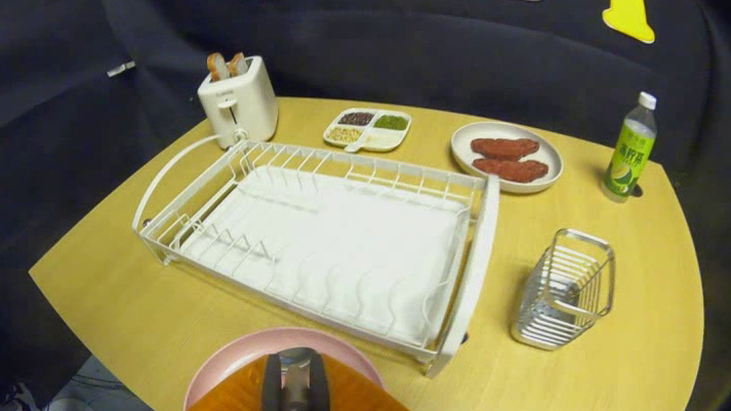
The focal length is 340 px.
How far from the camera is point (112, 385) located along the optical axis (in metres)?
0.767

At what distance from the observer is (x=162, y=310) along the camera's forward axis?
351 mm

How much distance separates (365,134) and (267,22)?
1.463 ft

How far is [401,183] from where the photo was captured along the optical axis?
0.488m

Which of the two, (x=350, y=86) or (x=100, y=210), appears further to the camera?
(x=350, y=86)

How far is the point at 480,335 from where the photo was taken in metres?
0.308

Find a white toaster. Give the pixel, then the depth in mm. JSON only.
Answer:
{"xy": [238, 103], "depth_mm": 538}

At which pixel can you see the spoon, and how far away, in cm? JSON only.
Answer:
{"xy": [295, 392], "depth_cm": 10.0}

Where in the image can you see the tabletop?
(586,397)

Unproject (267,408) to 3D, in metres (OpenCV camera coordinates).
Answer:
(-0.027, 0.073, 0.084)

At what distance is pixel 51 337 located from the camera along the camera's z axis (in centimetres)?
67.0

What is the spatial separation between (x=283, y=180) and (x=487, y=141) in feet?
1.196

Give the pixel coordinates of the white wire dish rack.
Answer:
(320, 238)

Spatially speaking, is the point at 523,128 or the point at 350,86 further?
the point at 350,86

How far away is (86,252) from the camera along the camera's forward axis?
17.06 inches

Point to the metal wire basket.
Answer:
(565, 287)

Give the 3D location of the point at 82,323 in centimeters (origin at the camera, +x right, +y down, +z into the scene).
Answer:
(-39.8, 19.4, 32.6)

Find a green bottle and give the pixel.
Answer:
[631, 147]

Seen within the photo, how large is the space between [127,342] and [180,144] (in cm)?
54.7

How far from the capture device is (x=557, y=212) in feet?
1.457

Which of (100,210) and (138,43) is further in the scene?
(138,43)

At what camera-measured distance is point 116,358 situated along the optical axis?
28.8 cm

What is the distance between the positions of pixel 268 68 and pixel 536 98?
0.679m
